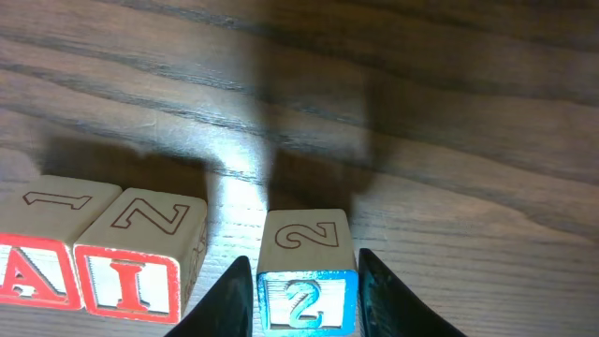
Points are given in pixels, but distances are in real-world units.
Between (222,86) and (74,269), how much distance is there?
0.068m

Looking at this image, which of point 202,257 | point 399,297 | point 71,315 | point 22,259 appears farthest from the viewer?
point 71,315

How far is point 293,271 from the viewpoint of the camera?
0.085 meters

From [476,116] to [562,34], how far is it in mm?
30

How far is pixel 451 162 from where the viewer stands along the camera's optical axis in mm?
103

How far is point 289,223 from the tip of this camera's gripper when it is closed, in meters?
0.018

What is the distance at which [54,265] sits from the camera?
0.086 m

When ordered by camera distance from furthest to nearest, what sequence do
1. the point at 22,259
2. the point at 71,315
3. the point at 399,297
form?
the point at 71,315 > the point at 22,259 > the point at 399,297

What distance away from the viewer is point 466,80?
0.091 metres

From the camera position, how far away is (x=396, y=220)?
11.4 centimetres

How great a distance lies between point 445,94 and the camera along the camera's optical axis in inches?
3.65

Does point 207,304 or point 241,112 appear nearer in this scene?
point 207,304

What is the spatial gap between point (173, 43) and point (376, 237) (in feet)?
0.317

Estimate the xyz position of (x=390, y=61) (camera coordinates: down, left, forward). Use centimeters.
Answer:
(-3.1, -2.8, 8.8)

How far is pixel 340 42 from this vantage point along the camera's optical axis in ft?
0.283

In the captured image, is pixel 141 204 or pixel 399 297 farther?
pixel 141 204

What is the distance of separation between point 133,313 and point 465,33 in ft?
0.427

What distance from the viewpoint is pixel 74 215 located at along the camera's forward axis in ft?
0.299

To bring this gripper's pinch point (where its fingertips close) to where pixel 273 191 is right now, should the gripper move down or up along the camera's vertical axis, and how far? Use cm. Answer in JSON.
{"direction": "up", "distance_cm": 2.6}

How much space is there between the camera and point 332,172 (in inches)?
4.15

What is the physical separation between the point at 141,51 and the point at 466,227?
12.7 cm

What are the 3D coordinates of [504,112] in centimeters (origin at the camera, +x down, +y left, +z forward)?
(-1.7, -6.6, 9.5)

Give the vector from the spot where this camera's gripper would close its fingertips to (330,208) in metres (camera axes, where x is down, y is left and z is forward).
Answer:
(-0.020, -0.013, 0.017)

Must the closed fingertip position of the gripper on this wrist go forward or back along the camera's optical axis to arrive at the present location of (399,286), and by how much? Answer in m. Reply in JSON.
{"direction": "back", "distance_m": 0.026}

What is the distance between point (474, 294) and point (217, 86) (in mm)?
136

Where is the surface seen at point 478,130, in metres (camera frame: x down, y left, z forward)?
(-0.012, -0.059, 0.098)
